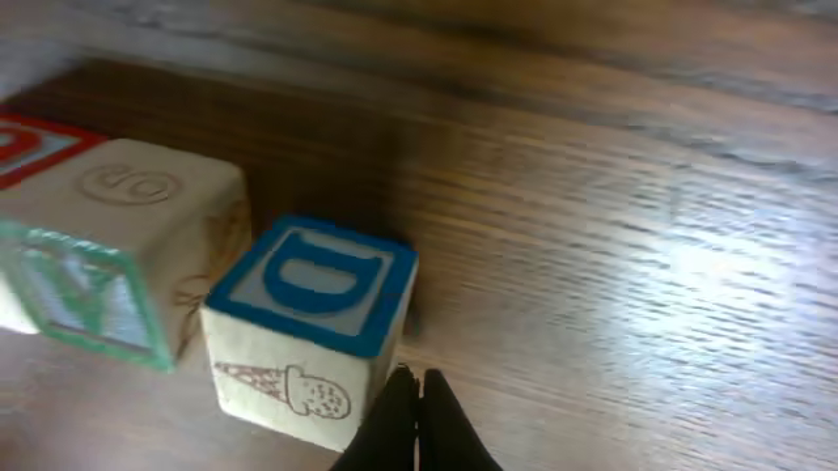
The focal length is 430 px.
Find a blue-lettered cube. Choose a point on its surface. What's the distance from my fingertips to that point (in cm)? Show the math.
Where the fingertips would meet: at (414, 389), depth ~ 9.5 cm
Blue-lettered cube: at (304, 309), depth ~ 6.7 cm
Forward = object depth - fingertip depth = 6.7 - 9.5 = -2.8 cm
Right of the fingertips ~ -1.7 cm
Down from the fingertips ~ -2.3 cm
Straight-line distance = sqrt(forward**2 + right**2 + down**2) = sqrt((-2.8)**2 + (-1.7)**2 + (-2.3)**2) = 4.0 cm
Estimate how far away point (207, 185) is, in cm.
7.5
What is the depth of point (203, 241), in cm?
7.6
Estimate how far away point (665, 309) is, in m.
0.082
